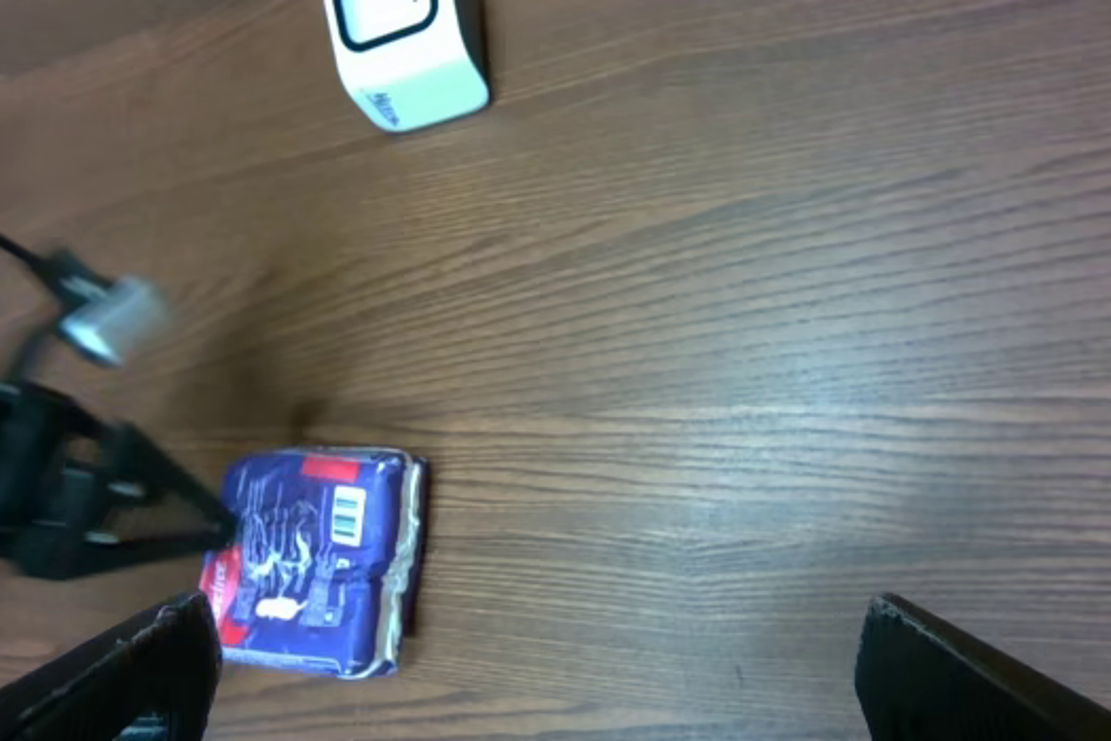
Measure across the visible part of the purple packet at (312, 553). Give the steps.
True span ≈ 12.6 cm
Edges: (295, 669), (328, 449)
Span in the image = √((328 - 295)² + (669 - 449)²) = 222 px
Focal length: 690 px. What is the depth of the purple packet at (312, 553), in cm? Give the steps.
Depth = focal length × true span / span in the image = 690 × 12.6 / 222 = 39.2 cm
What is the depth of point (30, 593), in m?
0.562
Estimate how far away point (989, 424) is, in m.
0.337
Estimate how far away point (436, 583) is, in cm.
43.1
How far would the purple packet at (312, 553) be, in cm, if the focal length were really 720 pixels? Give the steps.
Depth = focal length × true span / span in the image = 720 × 12.6 / 222 = 40.9 cm
